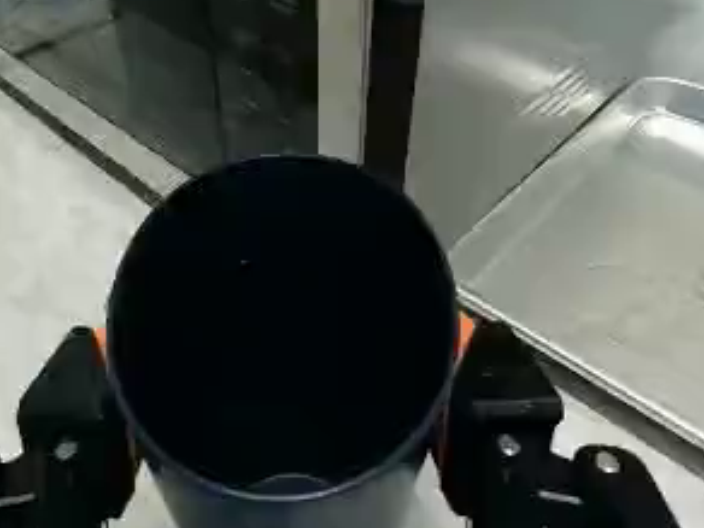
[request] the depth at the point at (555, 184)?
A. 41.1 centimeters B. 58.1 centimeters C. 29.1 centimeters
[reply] A.
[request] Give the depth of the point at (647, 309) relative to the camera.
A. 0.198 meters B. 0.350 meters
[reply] B.
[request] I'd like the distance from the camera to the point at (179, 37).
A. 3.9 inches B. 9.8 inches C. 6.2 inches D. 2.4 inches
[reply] B.
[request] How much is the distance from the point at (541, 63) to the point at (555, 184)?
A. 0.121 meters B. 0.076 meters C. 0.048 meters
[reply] A.
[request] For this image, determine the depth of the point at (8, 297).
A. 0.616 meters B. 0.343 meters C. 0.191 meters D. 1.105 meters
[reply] B.
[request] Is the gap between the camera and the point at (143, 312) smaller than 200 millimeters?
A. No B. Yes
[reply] B.
